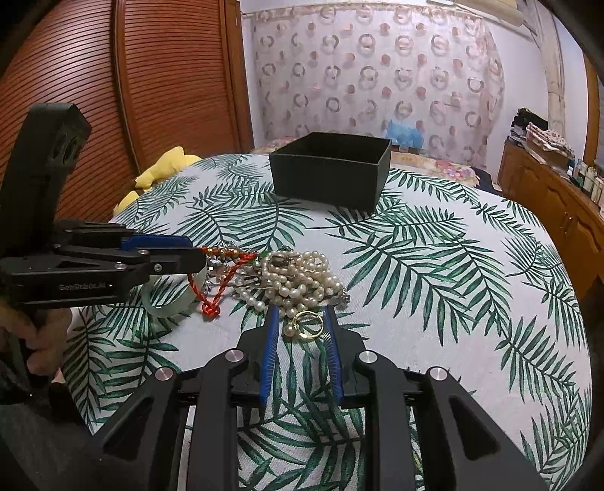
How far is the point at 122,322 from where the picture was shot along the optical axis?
15.5cm

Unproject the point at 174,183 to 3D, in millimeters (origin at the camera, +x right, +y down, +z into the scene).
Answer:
(-241, -136, 383)

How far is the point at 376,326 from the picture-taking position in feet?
0.476

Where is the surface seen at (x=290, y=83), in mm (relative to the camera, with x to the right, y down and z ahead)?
(-104, -1625, 1771)

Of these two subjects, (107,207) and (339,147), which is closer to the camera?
(339,147)

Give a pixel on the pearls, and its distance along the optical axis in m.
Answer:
(299,273), 0.160 m

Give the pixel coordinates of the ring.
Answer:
(308, 325)

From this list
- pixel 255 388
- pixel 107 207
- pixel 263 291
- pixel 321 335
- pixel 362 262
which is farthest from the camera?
pixel 107 207

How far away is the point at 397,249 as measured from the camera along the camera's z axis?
200 mm

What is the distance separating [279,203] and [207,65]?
49.17 inches

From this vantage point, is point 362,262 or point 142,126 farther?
point 142,126

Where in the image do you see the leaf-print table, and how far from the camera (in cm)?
(453, 265), 17.7 cm

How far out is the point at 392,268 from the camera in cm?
18.3

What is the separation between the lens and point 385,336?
0.138m

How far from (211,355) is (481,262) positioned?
245mm

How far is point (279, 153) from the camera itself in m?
0.274

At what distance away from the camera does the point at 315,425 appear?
10.1 cm

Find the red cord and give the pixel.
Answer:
[223,281]

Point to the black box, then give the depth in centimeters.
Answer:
[330,173], 23.6 centimeters

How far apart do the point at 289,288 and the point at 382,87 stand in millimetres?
2125

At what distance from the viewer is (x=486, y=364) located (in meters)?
0.107

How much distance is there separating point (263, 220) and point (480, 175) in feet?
4.674
